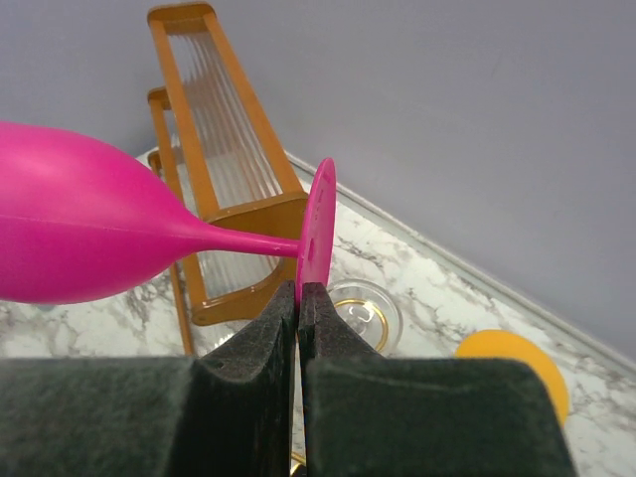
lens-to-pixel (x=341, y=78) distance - 656 millimeters
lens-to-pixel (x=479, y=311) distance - 639 millimeters
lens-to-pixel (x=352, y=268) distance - 687 millimeters
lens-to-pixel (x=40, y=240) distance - 140 millimeters
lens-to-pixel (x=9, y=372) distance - 34 millimeters
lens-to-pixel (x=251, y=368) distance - 72 millimeters
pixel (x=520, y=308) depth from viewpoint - 644 millimeters
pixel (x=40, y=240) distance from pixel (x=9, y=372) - 129 millimeters
